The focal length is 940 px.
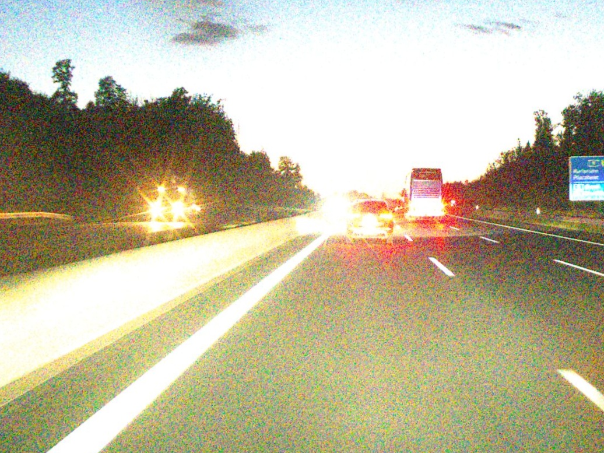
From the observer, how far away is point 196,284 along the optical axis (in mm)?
16473

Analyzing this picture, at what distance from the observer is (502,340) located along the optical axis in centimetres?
1068

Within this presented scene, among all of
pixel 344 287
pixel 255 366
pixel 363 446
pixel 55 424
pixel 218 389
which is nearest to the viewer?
pixel 363 446

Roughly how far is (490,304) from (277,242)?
17910 millimetres

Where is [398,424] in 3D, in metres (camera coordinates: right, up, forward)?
(0.68, -1.33, 6.67)

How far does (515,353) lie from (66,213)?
69.1 m

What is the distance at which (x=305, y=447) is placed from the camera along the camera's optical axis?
606 cm

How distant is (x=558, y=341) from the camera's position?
35.1 ft

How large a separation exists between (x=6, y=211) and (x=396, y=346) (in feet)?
191

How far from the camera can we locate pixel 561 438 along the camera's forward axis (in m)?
6.26

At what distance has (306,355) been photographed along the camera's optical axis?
9704mm

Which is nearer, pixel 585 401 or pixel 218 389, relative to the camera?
pixel 585 401

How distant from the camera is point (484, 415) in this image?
6.96m

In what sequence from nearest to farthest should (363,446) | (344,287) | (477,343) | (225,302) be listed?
(363,446) → (477,343) → (225,302) → (344,287)

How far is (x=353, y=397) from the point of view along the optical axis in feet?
24.9

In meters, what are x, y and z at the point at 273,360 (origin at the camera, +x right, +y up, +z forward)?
(-0.28, -1.26, 9.43)

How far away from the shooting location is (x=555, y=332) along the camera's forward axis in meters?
11.4

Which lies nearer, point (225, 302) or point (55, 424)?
point (55, 424)

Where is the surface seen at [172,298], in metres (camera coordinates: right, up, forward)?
(-1.95, -1.03, 14.51)

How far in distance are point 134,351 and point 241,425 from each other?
342 cm

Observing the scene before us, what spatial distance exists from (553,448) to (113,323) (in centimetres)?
641

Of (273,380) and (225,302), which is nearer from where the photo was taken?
(273,380)

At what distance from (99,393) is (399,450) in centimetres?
287
